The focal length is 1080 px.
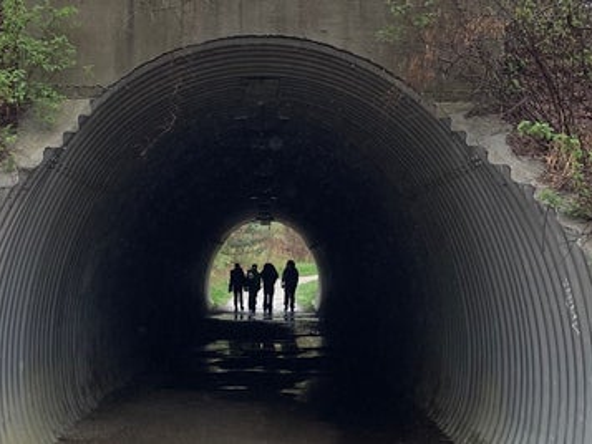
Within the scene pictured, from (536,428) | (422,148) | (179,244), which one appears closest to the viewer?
(536,428)

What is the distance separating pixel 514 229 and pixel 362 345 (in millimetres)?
10767

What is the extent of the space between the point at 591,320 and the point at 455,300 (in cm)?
423

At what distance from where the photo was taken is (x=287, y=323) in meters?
28.0

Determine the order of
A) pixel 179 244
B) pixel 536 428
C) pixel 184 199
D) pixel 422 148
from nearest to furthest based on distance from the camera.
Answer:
pixel 536 428, pixel 422 148, pixel 184 199, pixel 179 244

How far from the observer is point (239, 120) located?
12.6 meters

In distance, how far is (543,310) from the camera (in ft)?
26.2

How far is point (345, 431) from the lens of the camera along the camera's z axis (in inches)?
434

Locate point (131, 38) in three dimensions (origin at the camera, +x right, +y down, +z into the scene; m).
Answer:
(-1.42, -1.59, 9.33)

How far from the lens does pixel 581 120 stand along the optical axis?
8.70m

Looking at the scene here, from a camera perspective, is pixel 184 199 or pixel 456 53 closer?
pixel 456 53

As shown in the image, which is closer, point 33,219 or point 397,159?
point 33,219

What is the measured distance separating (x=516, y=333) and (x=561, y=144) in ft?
5.33

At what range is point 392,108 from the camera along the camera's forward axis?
32.5 feet

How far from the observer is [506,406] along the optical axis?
29.9 feet

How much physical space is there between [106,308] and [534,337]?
276 inches

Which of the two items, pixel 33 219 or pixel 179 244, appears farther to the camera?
pixel 179 244

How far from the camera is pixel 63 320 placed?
11110 millimetres

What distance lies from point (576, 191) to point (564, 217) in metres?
0.38

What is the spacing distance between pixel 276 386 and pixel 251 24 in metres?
6.63

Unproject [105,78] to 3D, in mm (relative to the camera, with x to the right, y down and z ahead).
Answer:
(-1648, -1240, 9289)

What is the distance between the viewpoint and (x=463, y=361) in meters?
10.8

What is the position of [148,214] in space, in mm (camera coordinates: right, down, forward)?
(-2085, -105, 15206)
